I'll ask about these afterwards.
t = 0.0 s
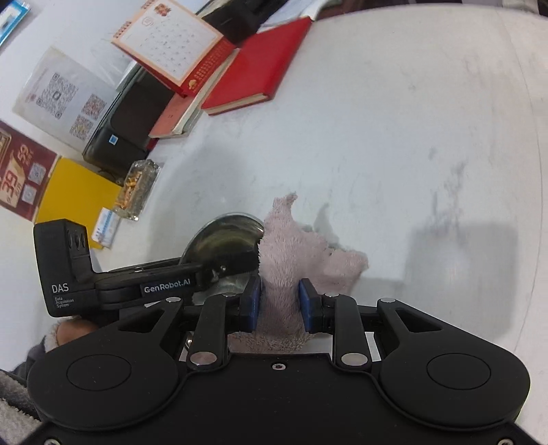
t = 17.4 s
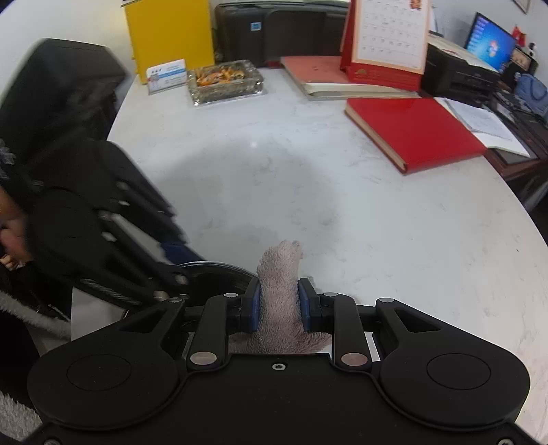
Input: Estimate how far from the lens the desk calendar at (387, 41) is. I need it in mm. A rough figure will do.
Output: Approx. 363 mm.
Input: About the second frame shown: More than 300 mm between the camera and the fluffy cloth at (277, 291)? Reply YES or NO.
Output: NO.
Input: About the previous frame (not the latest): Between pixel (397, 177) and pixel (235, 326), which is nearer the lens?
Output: Pixel (235, 326).
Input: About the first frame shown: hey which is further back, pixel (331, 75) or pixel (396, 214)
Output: Pixel (331, 75).
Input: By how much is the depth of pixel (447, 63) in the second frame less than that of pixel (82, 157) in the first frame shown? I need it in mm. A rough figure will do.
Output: 83 mm.
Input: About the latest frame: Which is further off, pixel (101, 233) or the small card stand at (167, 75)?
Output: The small card stand at (167, 75).
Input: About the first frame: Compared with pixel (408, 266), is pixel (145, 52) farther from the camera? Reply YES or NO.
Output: YES.
